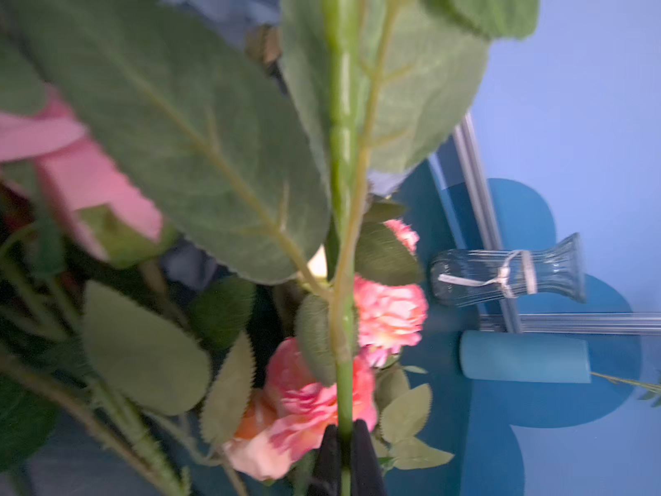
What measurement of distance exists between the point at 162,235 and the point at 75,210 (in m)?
0.03

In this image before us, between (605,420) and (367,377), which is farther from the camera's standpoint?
(605,420)

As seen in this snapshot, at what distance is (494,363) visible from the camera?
1.669ft

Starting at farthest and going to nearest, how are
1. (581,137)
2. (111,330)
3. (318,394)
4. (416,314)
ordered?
(581,137)
(416,314)
(318,394)
(111,330)

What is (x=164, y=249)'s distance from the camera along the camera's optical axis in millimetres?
119

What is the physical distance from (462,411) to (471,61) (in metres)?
0.65

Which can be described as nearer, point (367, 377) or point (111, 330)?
point (111, 330)

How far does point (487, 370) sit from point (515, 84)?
476mm

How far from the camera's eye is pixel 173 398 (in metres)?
0.12

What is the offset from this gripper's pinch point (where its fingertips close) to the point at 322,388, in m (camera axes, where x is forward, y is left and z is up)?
(0.059, 0.009, -0.017)

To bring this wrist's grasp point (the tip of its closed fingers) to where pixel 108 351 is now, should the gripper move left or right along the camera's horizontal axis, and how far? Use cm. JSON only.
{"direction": "left", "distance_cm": 8.9}

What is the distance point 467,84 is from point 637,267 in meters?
0.76

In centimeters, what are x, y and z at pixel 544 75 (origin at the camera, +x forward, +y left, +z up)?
(42.3, -32.6, 24.4)

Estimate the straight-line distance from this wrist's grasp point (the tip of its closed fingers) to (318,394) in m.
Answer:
0.06

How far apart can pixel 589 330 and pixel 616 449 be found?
0.775 feet

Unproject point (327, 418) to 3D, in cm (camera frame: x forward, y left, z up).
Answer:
(14.9, 0.1, -8.9)

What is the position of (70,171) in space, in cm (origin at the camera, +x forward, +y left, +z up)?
(8.9, 7.7, 2.1)

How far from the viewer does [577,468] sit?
1.536ft

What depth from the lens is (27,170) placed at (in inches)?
3.38

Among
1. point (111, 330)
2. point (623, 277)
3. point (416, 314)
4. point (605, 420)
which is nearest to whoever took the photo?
point (111, 330)

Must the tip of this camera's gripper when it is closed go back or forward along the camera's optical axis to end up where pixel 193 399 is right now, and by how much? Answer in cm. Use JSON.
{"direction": "forward", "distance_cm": 3.2}

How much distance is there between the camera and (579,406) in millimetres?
528

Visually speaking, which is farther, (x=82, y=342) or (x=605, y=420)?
(x=605, y=420)

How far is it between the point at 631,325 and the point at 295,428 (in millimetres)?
803

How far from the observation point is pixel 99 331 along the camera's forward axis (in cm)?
10.3

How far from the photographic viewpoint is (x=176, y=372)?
11.5cm

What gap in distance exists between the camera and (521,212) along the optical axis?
1.833ft
